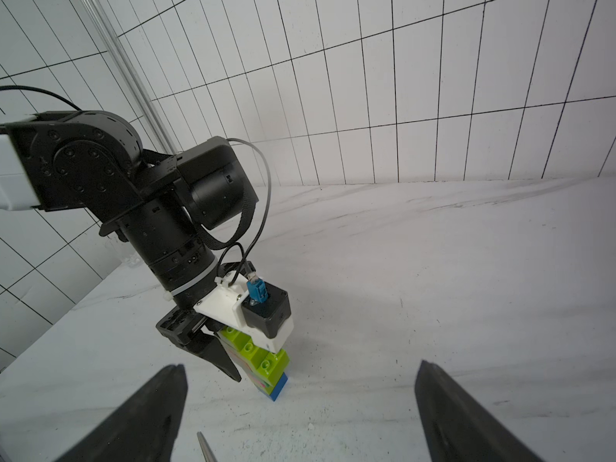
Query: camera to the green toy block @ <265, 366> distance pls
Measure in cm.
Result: About 28.9 cm.
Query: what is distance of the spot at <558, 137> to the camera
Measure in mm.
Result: About 475 mm.
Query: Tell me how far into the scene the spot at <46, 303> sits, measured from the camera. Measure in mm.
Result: About 606 mm.
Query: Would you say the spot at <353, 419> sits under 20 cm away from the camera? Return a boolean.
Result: False
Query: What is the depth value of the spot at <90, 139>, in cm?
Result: About 18.8 cm.
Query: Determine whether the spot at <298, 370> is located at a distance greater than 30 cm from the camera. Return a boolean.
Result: True
